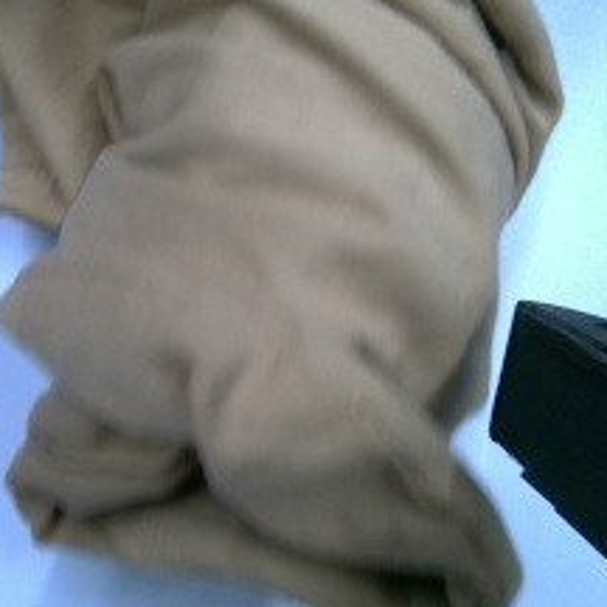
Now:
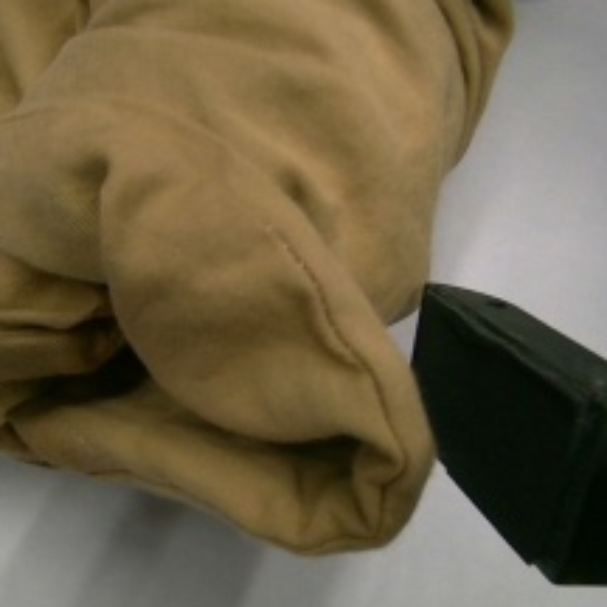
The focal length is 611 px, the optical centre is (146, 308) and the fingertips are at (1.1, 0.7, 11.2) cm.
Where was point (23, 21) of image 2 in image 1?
[47, 99]
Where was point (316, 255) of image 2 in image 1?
[395, 417]
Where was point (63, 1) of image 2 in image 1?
[82, 66]
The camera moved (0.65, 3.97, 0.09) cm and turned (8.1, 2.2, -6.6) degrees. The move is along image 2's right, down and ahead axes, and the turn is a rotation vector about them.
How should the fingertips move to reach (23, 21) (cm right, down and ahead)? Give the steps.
In image 1: (47, 99)
Lens distortion: small
With the camera's turn undone = (47, 99) rotated by (-8.1, -2.2, 6.6) degrees = (46, 180)
Shift in y = 180 - 21 = 159 px
Pixels from centre = 180 - 308 = -128 px
Depth = (focal length × move down - pixels from centre × move ahead) / shift = (611 × 3.97 - (-128) × 0.09) / 159 = (2425.67 - (-11.52)) / 159 = 2437.19 / 159 = 15.3 cm
Right of the camera = (x - centre x) × depth / focal length = (23 - 146) × 15.3 / 611 = -3.1 cm
Down from the camera = (y - centre y) × depth / focal length = (21 - 308) × 15.3 / 611 = -7.2 cm
Offset = (right, down, depth) - fingertips = (-3.1, -7.2, 15.3) - (1.1, 0.7, 11.2) = (-4.2, -7.9, 4.1) cm
Between the fingers? no
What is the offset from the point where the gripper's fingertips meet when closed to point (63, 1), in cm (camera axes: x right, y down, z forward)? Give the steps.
In image 1: (82, 66)
Lens distortion: small
With the camera's turn undone = (82, 66) rotated by (-8.1, -2.2, 6.6) degrees = (84, 154)
Shift in y = 154 - 1 = 153 px
Pixels from centre = 154 - 308 = -154 px
Depth = (focal length × move down - pixels from centre × move ahead) / shift = (611 × 3.97 - (-154) × 0.09) / 153 = (2425.67 - (-13.86)) / 153 = 2439.53 / 153 = 15.9 cm
Right of the camera = (x - centre x) × depth / focal length = (63 - 146) × 15.9 / 611 = -2.2 cm
Down from the camera = (y - centre y) × depth / focal length = (1 - 308) × 15.9 / 611 = -8.0 cm
Offset = (right, down, depth) - fingertips = (-2.2, -8.0, 15.9) - (1.1, 0.7, 11.2) = (-3.3, -8.7, 4.7) cm
Between the fingers? no
